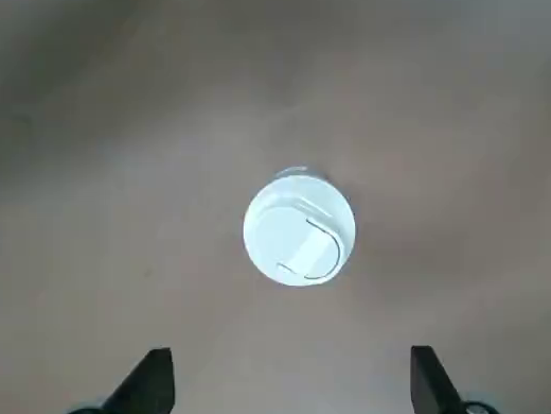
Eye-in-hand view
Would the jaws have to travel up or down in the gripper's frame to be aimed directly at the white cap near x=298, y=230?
up
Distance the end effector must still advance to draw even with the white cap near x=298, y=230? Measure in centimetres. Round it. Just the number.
3
